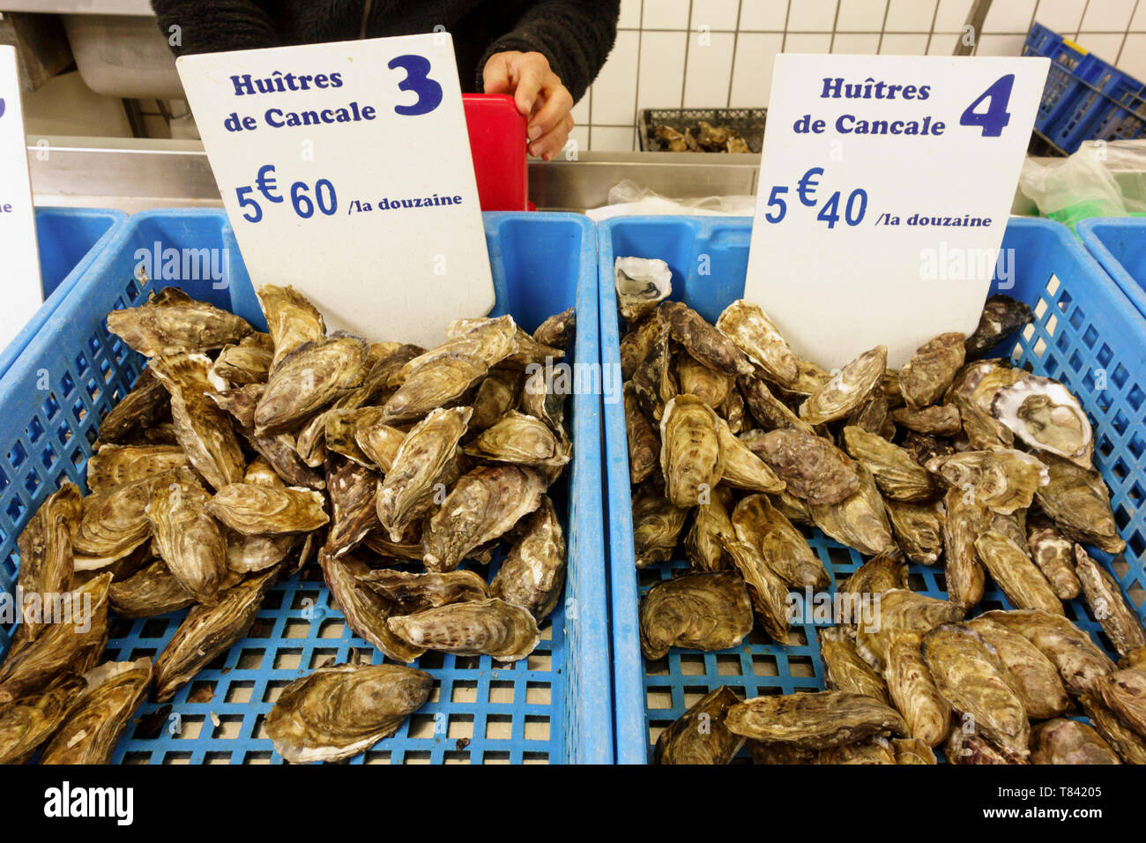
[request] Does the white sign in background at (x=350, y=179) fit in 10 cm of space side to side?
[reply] no
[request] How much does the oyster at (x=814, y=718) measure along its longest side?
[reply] about 9.9 cm
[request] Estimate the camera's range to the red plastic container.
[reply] about 67.3 cm
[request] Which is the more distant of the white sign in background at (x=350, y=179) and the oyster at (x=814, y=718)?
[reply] the white sign in background
